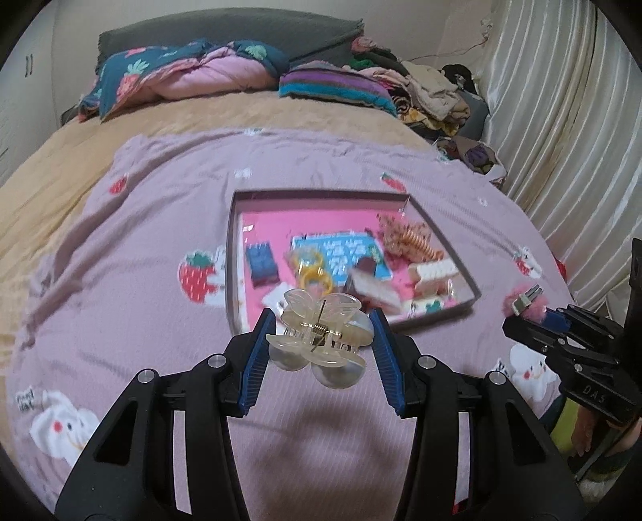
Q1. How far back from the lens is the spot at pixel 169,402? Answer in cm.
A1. 6.1

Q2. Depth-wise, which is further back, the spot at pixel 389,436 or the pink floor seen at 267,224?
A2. pink floor seen at 267,224

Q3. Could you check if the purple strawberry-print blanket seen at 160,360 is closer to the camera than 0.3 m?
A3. yes

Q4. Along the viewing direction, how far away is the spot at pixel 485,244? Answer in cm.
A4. 41.4

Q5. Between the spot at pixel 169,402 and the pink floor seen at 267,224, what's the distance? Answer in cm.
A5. 30.0

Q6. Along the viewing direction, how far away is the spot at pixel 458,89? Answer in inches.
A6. 57.4

